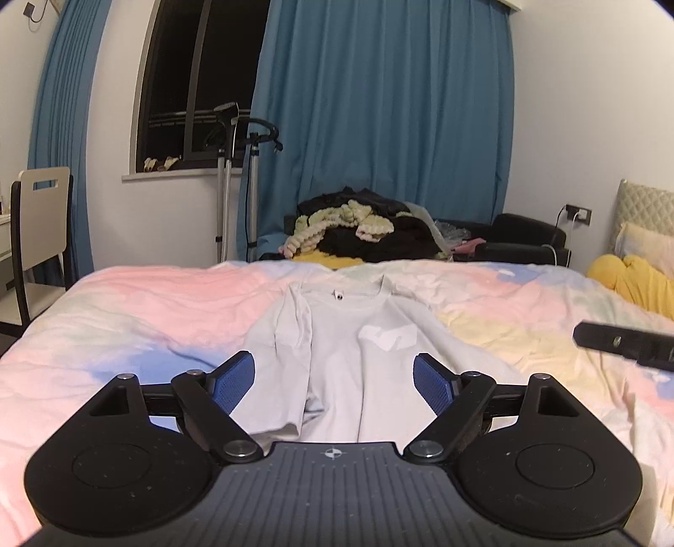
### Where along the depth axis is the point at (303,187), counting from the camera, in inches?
64.5 in

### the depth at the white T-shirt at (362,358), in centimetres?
38.7 cm

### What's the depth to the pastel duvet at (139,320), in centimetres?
40.8 cm

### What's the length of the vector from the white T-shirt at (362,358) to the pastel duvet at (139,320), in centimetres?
33.1 cm

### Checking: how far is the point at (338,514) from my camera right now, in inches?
1.7 in

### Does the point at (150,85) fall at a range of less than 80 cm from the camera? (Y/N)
N

